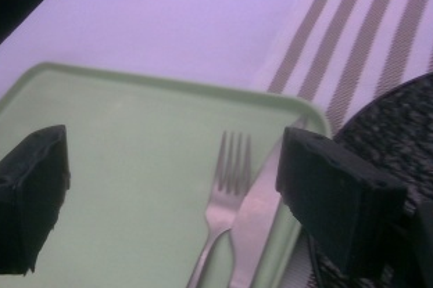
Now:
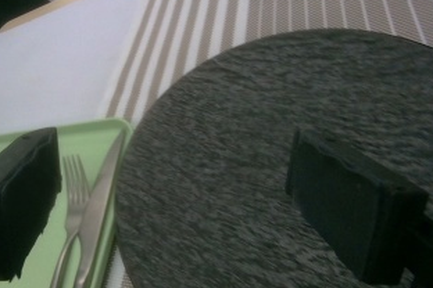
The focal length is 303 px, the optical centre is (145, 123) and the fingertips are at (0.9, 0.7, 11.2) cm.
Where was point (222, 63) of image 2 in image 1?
out of view
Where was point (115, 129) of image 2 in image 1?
[291, 112]
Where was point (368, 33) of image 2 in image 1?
out of view
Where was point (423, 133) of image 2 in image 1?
out of view
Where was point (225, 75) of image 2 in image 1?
out of view
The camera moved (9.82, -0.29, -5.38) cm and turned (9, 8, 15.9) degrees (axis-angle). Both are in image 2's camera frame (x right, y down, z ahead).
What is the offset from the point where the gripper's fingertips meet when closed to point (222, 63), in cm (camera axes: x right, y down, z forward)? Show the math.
Same point in image 1: out of view, so can't triangulate
Estimated depth ≈ 23.9 cm
Right of the camera = (x - centre x) × depth / focal length = (222 - 145) × 23.9 / 303 = 6.1 cm
Down from the camera = (y - centre y) × depth / focal length = (63 - 123) × 23.9 / 303 = -4.7 cm
From the fingertips = (right, down, depth) - fingertips = (6.1, -4.7, 23.9) - (0.9, 0.7, 11.2) = (5.2, -5.4, 12.7) cm
Would closing now pinch that exact spot? no
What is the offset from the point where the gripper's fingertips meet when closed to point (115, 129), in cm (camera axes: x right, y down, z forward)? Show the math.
Same point in image 1: (291, 112)
Lens distortion: small
Corrected for the turn = (291, 112) rotated by (-9, -8, -15.9) degrees = (240, 127)
Parallax in x = 240 - 115 = 125 px
Pixels from centre = 240 - 145 = 95 px
Depth = (focal length × move right - pixels from centre × move ahead) / parallax = (303 × 9.82 - 95 × (-5.38)) / 125 = (2975.46 - (-511.1)) / 125 = 3486.56 / 125 = 27.9 cm
Right of the camera = (x - centre x) × depth / focal length = (115 - 145) × 27.9 / 303 = -2.8 cm
Down from the camera = (y - centre y) × depth / focal length = (129 - 123) × 27.9 / 303 = 0.6 cm
From the fingertips = (right, down, depth) - fingertips = (-2.8, 0.6, 27.9) - (0.9, 0.7, 11.2) = (-3.7, -0.1, 16.7) cm
Would closing now pinch that exact spot? no
